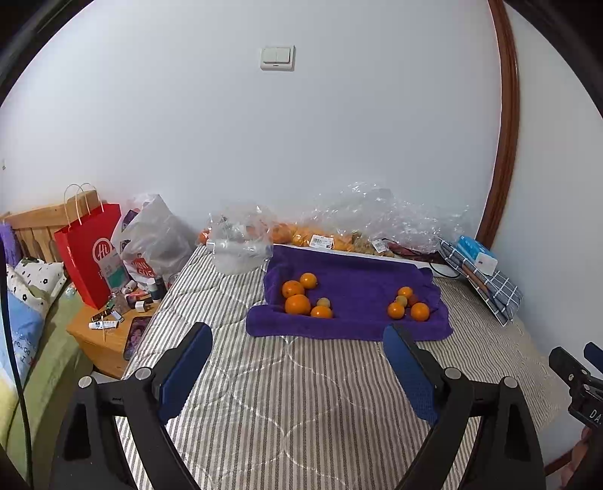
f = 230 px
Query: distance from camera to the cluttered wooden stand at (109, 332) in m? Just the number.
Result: 0.468
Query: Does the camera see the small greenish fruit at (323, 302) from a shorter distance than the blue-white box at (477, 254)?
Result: Yep.
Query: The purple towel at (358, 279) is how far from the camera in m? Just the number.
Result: 0.511
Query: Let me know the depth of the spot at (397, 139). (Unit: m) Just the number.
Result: 0.560
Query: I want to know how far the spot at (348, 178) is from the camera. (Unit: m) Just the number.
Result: 0.620
